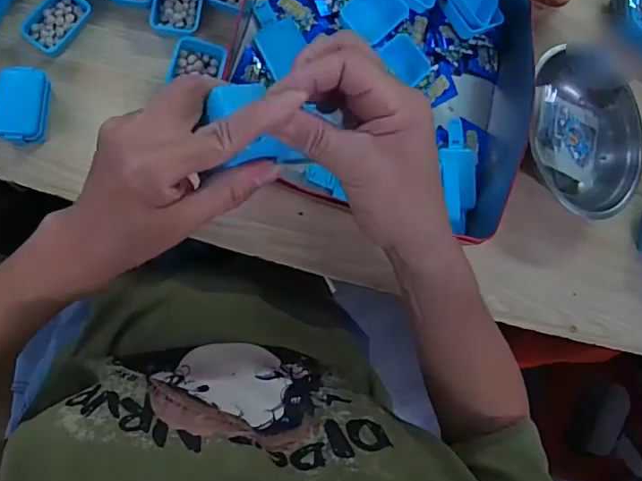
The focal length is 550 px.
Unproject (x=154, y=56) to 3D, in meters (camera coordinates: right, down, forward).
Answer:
(-0.140, -0.159, 0.439)

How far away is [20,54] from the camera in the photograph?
1.320ft

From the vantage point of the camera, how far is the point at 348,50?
264mm

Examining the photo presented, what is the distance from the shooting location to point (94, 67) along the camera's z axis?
424mm

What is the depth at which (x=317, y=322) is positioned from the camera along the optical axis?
504mm

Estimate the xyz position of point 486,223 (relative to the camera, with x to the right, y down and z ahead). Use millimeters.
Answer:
(146, -11, 467)

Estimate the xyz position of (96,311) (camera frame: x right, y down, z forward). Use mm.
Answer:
(-187, 64, 437)

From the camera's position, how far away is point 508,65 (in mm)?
500

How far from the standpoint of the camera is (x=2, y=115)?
36.3 cm

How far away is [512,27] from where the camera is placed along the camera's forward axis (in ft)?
1.60

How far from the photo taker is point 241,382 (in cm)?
35.0

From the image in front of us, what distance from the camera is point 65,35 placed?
401 millimetres
